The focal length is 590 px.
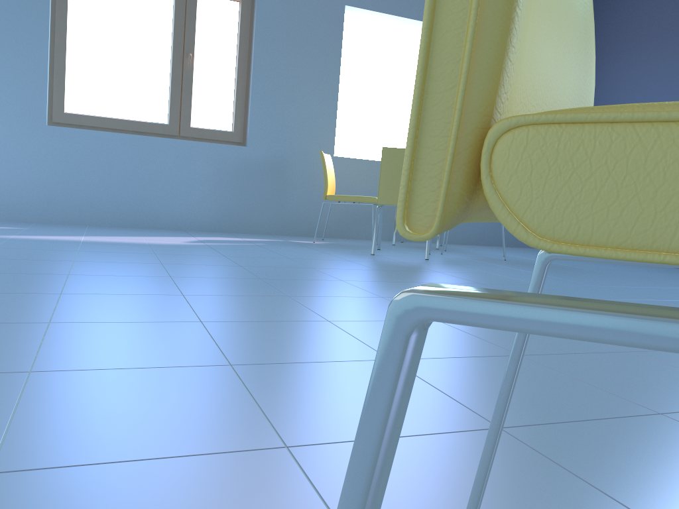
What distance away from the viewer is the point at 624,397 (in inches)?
45.2

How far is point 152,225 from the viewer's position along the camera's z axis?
181 inches

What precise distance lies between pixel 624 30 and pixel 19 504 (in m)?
5.95

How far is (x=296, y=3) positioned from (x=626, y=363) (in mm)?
4236

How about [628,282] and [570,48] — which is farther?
[628,282]

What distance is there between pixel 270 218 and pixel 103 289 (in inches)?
122

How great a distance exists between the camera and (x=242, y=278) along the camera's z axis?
2351mm

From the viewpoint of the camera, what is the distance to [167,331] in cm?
139

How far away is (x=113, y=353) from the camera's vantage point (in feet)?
3.86

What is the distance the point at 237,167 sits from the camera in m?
4.79

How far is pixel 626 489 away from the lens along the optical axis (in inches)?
29.7

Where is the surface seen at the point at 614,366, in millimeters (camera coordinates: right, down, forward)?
(646, 264, 1383)

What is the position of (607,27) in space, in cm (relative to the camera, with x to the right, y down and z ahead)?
(249, -211, 547)

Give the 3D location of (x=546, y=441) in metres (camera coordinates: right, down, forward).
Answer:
(0.32, 0.28, 0.89)

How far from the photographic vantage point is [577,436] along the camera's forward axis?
0.92 metres

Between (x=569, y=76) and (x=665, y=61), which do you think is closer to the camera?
(x=569, y=76)

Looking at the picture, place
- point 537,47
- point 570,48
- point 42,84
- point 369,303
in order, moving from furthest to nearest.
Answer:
point 42,84
point 369,303
point 570,48
point 537,47

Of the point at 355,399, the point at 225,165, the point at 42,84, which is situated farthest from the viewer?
the point at 225,165

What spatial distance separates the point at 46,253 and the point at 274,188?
2.47 metres

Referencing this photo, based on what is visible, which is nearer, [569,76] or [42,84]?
[569,76]

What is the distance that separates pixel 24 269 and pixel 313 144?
10.4 feet

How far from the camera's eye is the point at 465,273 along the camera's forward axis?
316 centimetres

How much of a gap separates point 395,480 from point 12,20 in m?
4.53
